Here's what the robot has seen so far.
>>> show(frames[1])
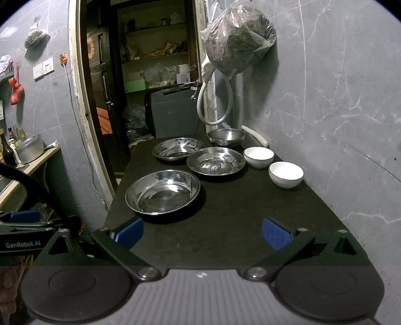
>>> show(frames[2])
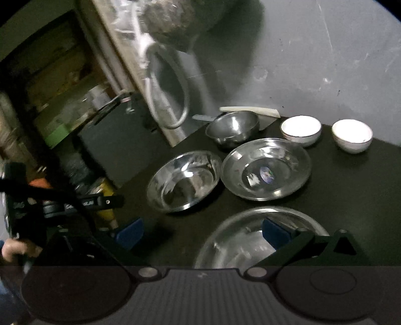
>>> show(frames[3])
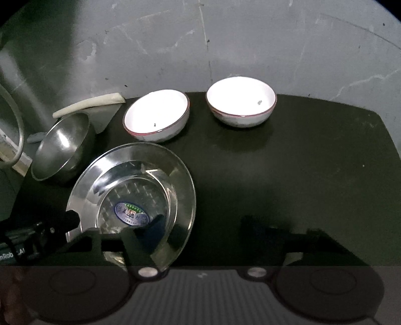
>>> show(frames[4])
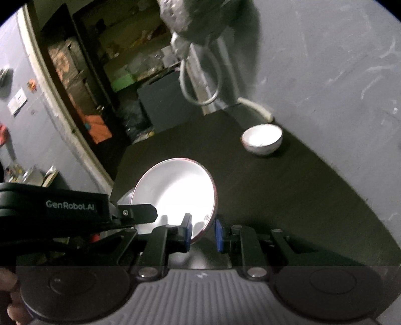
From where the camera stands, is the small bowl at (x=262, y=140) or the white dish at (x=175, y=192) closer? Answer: the white dish
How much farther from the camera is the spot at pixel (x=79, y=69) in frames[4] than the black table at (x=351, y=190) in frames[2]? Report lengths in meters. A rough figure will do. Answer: 1.01 m
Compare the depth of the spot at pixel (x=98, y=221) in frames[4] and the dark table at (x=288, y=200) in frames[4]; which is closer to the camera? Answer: the spot at pixel (x=98, y=221) in frames[4]
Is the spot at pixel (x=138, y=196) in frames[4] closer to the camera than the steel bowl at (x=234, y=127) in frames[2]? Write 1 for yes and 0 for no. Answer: 1
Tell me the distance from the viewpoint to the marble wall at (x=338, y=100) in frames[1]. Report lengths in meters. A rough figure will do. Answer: 0.27 m
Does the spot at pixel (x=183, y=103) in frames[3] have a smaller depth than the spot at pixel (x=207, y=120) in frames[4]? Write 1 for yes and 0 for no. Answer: 1
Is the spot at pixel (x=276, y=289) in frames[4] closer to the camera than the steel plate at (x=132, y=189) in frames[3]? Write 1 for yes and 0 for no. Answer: 1
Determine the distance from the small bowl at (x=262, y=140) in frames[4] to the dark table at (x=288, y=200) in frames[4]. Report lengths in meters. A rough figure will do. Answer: 0.16 m
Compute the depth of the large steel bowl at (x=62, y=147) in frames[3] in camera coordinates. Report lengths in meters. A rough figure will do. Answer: 0.24 m
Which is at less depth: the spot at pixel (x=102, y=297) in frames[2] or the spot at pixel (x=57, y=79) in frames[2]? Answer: the spot at pixel (x=102, y=297) in frames[2]
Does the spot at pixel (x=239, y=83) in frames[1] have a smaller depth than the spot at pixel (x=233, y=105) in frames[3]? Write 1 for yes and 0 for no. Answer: 0
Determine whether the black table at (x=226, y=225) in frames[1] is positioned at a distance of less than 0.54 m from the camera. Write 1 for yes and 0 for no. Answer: 1
